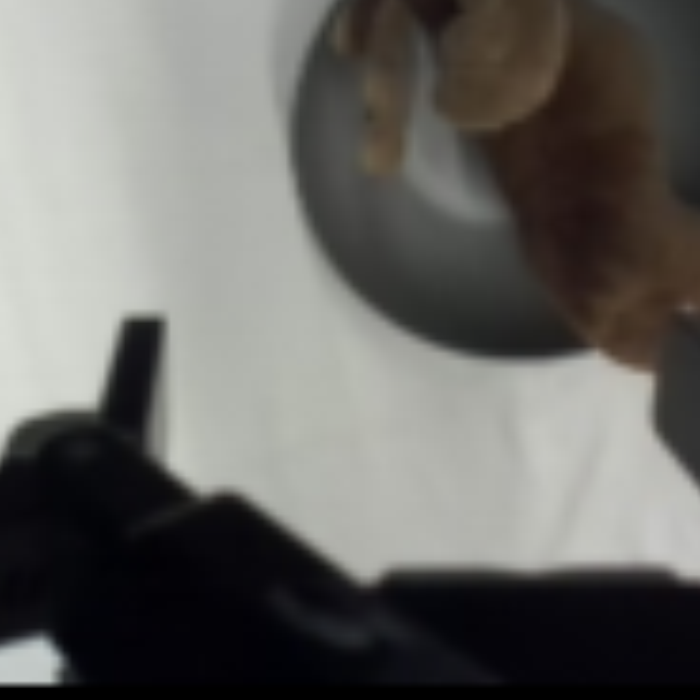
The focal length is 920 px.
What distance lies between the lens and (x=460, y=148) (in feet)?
1.315

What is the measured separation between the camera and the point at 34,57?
1.290ft

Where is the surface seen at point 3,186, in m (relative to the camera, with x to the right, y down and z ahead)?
(-0.163, -0.076, 0.414)

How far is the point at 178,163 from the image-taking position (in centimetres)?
40.9

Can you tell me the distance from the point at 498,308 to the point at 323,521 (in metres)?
0.148

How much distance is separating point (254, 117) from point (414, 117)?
0.071m

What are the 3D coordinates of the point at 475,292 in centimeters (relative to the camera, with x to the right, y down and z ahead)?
(5.3, -2.5, 40.0)

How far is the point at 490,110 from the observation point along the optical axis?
10.98 inches

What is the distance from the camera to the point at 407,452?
1.500ft

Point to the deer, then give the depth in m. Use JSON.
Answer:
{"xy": [536, 79], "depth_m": 0.274}

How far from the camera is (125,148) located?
40.7 cm

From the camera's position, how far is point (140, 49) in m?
0.391

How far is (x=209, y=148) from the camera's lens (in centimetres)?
40.7

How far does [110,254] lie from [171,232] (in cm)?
3.2

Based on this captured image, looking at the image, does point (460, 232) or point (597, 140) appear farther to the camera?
point (460, 232)

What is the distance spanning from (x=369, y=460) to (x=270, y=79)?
0.618ft

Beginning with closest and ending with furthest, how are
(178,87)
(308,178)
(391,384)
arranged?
(308,178)
(178,87)
(391,384)

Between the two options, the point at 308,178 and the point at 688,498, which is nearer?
the point at 308,178
